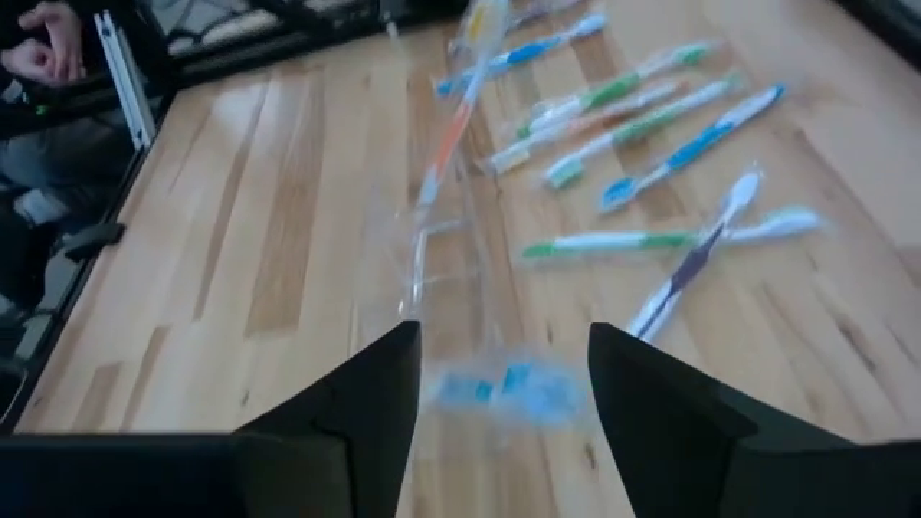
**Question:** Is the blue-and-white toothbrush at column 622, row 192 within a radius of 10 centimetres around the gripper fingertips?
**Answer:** Nope.

